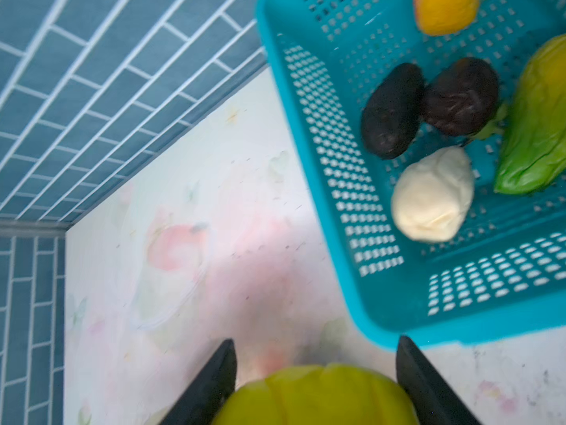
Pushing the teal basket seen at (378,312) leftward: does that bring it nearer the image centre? yes
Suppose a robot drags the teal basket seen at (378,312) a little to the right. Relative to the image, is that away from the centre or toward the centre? away from the centre
